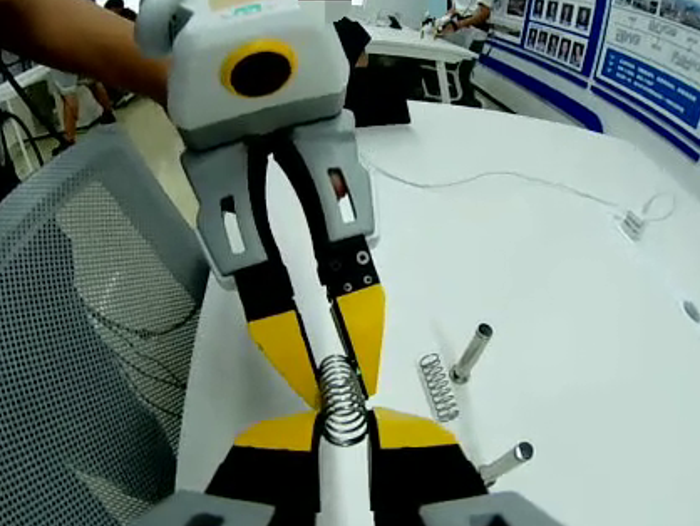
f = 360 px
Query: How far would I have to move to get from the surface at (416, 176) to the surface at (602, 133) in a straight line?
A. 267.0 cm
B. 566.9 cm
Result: A
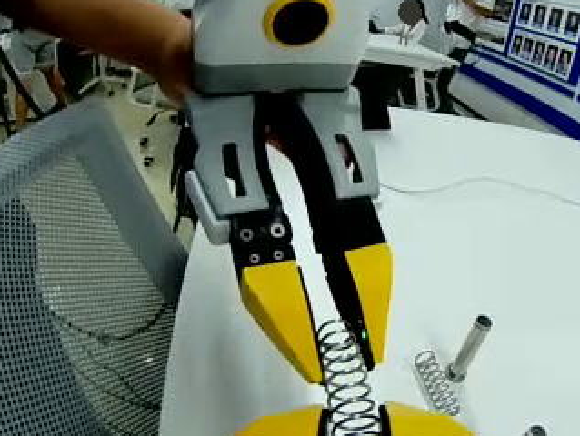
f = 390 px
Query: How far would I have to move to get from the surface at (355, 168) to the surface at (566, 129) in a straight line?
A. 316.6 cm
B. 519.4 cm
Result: A
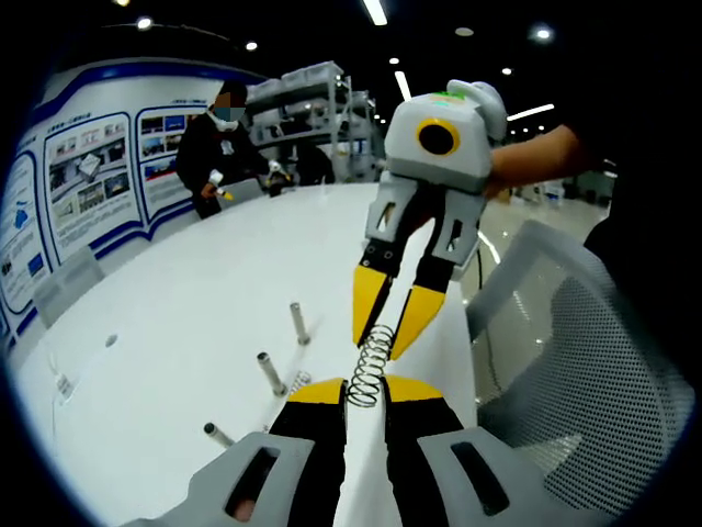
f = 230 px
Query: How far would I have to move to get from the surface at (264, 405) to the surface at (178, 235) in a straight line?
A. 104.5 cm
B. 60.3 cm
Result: A
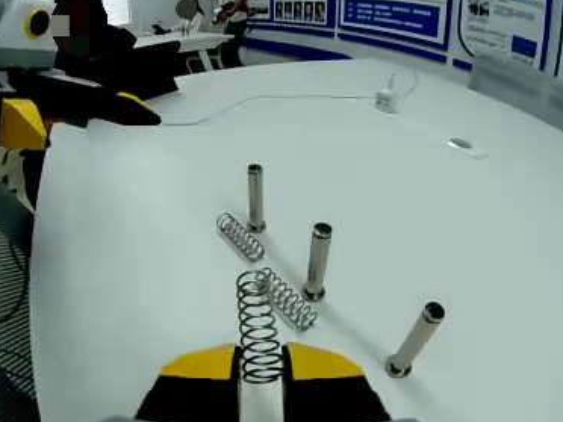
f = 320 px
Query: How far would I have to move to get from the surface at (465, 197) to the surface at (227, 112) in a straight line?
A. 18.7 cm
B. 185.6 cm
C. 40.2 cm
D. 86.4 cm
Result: C
